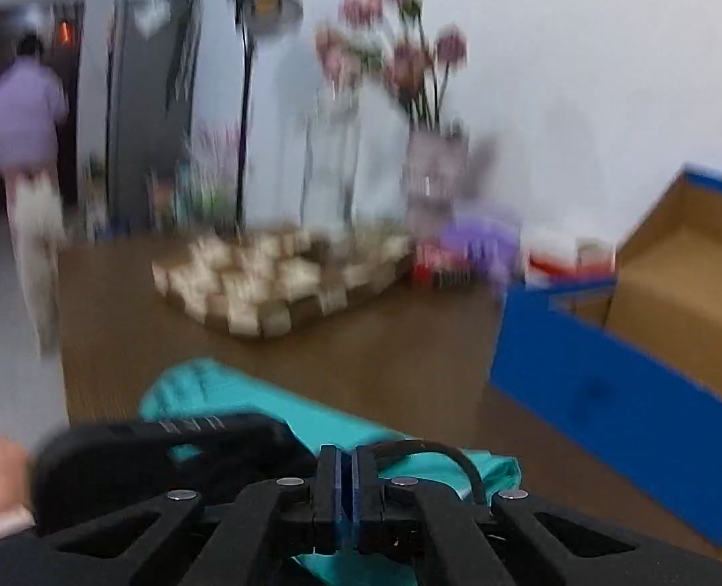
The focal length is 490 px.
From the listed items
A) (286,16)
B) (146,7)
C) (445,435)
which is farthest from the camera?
(146,7)

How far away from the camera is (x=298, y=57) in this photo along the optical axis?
1.496 meters

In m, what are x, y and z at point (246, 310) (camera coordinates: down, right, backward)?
(0.018, -0.120, -0.512)

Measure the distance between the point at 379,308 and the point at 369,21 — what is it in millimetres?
580

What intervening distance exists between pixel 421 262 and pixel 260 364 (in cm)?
33.0

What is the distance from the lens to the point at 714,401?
28.1 centimetres

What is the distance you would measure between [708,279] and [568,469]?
1.232ft

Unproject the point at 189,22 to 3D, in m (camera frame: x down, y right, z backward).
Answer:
(-1.545, -0.940, -2.376)

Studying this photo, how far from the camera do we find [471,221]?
0.824 m

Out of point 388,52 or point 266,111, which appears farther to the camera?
point 266,111

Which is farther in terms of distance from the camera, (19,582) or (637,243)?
(637,243)

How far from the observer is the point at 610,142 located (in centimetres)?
71.4

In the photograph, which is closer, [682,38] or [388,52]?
[682,38]

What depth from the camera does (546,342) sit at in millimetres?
416

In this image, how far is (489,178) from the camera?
94.4cm

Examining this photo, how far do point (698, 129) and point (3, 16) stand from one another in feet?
14.942

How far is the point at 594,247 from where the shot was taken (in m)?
0.736

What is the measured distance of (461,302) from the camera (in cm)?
65.8

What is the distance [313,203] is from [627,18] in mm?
653

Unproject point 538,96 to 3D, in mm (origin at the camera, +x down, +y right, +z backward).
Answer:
(-361, 320, -811)

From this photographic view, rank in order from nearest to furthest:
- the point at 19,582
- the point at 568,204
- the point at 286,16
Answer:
the point at 19,582, the point at 568,204, the point at 286,16

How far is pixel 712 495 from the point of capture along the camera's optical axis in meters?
0.276

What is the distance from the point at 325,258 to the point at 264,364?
288 millimetres
